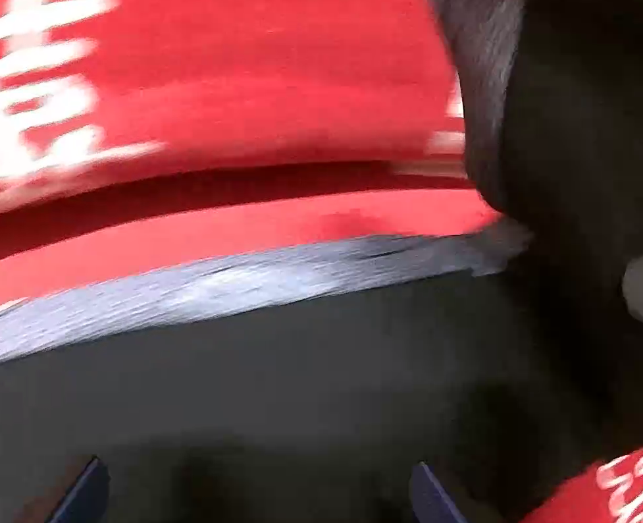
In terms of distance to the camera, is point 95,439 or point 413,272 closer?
point 95,439

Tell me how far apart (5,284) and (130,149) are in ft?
0.394

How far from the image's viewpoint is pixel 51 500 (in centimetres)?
6.9

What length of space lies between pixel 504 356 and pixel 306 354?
0.124 metres

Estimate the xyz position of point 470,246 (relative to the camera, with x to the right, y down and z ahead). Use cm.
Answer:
(10.3, -1.4, 27.0)

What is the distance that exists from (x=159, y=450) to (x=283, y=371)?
2.80 inches

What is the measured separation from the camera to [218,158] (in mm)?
206

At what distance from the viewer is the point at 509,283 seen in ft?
0.861

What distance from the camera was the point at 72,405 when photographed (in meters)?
0.161

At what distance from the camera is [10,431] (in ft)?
0.474

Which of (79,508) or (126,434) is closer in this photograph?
(79,508)

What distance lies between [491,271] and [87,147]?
25.6cm

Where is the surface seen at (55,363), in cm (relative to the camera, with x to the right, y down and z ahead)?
(-13.6, 4.8, 17.1)

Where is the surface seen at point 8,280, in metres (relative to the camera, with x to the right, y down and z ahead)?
(-0.191, 0.002, 0.197)

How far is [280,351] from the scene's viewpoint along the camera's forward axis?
199 mm

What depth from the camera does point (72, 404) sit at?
0.162m

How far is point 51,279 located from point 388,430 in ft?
0.689

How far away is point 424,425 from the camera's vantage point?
0.625 ft

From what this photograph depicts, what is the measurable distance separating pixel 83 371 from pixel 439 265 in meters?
0.217

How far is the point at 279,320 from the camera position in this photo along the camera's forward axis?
20.8 centimetres

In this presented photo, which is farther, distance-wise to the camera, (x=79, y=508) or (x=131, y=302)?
(x=131, y=302)

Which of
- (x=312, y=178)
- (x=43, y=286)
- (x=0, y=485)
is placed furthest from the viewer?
(x=312, y=178)

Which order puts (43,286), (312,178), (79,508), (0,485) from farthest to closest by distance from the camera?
(312,178)
(43,286)
(0,485)
(79,508)
